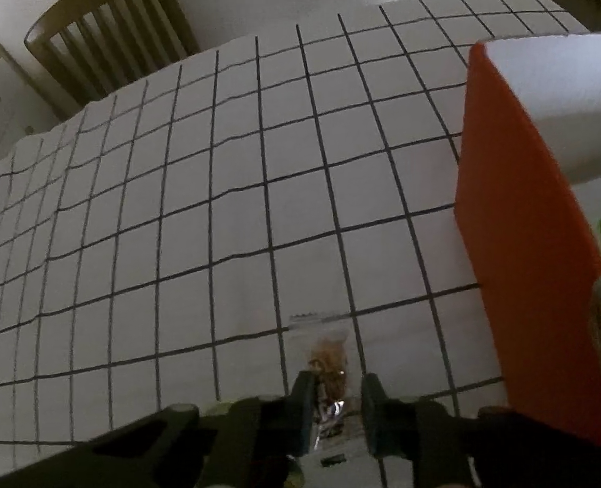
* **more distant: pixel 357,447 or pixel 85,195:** Pixel 85,195
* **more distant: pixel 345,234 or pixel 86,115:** Pixel 86,115
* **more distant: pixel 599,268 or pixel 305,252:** Pixel 305,252
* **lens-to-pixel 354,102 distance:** 10.1 in
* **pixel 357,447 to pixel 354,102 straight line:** 8.4 in
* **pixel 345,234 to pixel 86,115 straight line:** 12.6 in
